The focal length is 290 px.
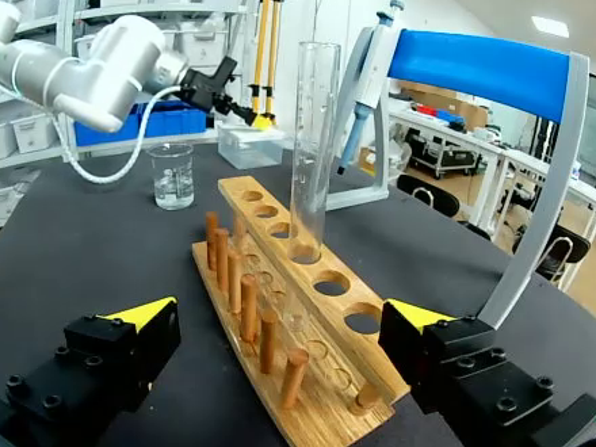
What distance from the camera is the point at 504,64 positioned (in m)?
0.182

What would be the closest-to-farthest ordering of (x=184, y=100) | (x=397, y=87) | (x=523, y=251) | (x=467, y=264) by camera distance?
(x=523, y=251) → (x=467, y=264) → (x=184, y=100) → (x=397, y=87)

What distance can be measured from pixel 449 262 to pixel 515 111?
593.4 cm

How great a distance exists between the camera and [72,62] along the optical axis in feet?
0.868

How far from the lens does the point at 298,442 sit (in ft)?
0.439

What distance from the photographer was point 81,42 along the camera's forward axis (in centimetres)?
98.3

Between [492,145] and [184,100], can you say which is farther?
[492,145]

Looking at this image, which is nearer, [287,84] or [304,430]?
[304,430]

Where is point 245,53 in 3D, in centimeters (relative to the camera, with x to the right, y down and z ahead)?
(-32.2, -107.3, 156.0)

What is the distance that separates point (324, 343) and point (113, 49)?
440 millimetres

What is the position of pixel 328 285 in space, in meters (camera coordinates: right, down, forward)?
(0.031, 0.062, 0.283)

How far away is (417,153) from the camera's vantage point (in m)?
3.101

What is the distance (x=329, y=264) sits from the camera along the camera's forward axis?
0.175m

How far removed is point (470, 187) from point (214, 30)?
3106mm

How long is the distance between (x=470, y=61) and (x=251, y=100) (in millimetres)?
1648

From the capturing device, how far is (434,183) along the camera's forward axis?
289.7 cm

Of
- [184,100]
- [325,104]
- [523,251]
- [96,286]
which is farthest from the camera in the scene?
[184,100]

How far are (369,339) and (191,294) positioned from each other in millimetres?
182

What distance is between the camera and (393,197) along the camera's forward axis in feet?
1.616

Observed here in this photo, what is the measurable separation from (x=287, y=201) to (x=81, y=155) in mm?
1789

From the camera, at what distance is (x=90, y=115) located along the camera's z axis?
11.68 inches

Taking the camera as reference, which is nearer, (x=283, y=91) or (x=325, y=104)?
(x=325, y=104)

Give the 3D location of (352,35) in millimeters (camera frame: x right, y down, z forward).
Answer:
(595, -1912, 2450)
